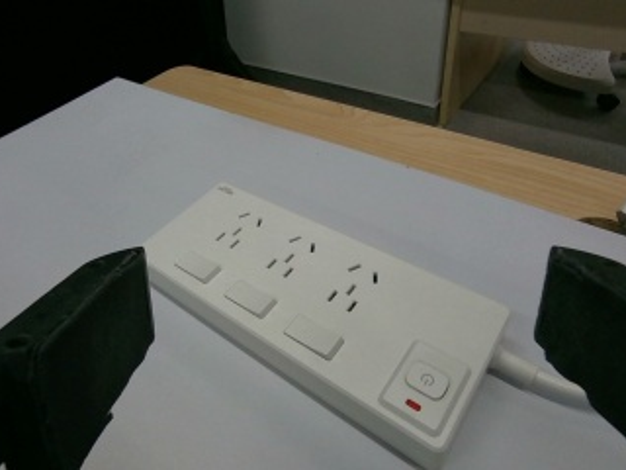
farthest of the surface at (x=165, y=138) and the strip at pixel (x=323, y=314): The surface at (x=165, y=138)
viewer distance to the surface at (x=286, y=69): 163.5 cm
the surface at (x=480, y=410) camera range: 20.8 cm
depth reading for the surface at (x=583, y=269): 8.3 cm
range to the surface at (x=409, y=357): 20.3 cm
larger camera distance the surface at (x=405, y=36) or the surface at (x=554, y=169): The surface at (x=405, y=36)
